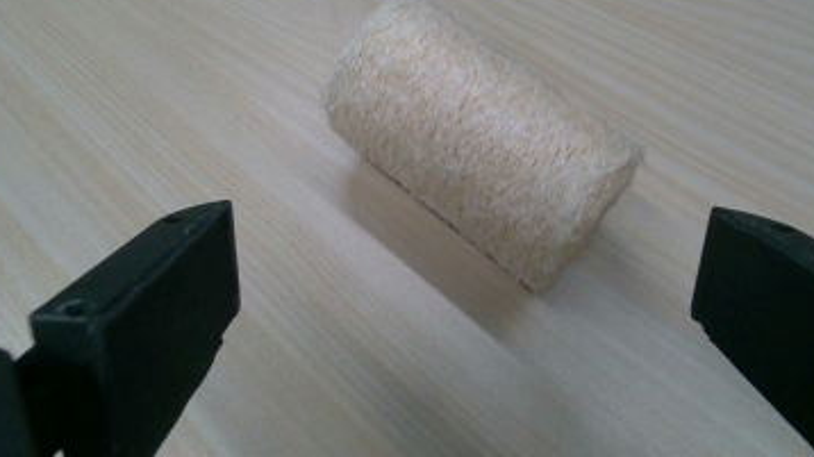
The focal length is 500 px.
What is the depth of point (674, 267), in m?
0.153
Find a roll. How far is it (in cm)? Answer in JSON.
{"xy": [478, 178], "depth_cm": 12.1}
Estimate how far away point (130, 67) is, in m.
0.190
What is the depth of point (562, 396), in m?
0.131
